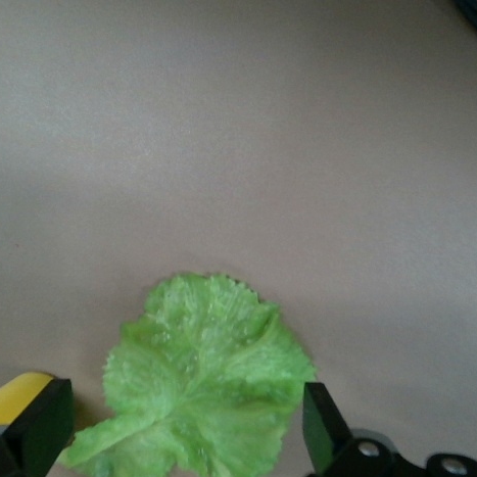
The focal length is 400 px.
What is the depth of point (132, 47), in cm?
23.8
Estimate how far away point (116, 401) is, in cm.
21.7
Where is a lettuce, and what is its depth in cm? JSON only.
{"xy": [194, 393], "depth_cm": 23.4}
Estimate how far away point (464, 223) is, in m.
0.225
